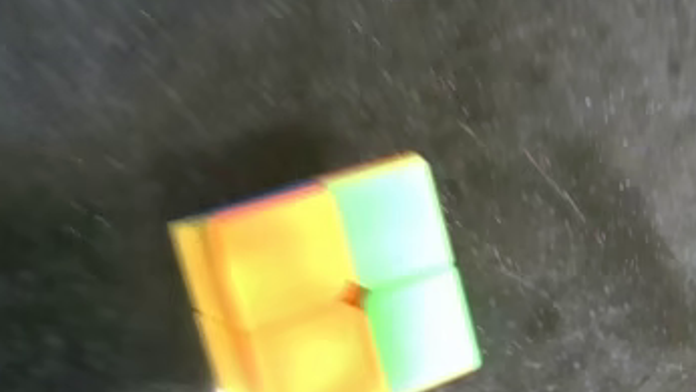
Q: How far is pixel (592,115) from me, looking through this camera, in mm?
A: 233
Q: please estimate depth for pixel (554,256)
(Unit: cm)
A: 22.6
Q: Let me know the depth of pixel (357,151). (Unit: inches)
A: 7.7
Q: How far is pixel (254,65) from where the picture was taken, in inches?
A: 7.2
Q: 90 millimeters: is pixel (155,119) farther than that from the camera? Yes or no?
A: Yes
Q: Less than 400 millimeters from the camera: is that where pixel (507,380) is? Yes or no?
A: Yes
